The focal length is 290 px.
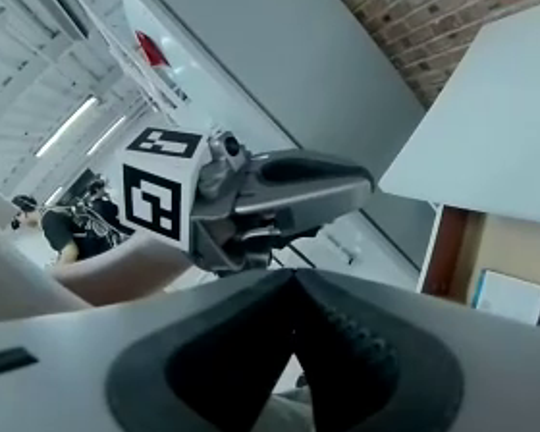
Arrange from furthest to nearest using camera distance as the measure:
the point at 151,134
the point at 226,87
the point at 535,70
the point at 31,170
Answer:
the point at 31,170, the point at 226,87, the point at 535,70, the point at 151,134

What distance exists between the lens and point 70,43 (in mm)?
2526

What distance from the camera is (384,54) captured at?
38.64 inches

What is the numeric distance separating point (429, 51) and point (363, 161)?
1.525 feet

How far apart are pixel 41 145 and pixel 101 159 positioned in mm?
982

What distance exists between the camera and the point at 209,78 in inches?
29.95

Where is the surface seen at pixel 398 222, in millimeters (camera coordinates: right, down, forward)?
(472, 41, 1047)

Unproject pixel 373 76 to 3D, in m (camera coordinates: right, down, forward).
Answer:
(0.363, -0.476, 0.896)

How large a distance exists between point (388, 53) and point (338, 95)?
1.161 ft

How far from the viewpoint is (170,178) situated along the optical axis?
0.640 ft

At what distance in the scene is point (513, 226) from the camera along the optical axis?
0.50 meters

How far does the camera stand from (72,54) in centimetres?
296.6

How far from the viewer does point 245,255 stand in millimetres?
250

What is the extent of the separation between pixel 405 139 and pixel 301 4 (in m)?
0.62

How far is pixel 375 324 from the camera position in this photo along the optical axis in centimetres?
7.9

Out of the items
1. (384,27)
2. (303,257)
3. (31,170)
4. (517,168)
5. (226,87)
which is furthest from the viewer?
(31,170)

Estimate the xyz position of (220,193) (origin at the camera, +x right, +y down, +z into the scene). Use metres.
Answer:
(-0.037, -0.016, 0.224)

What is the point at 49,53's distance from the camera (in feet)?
8.12

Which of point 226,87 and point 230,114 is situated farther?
point 230,114

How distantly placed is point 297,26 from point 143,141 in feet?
2.60

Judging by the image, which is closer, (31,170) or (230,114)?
(230,114)

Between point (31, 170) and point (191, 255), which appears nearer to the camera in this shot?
point (191, 255)

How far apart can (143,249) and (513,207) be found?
0.43 metres
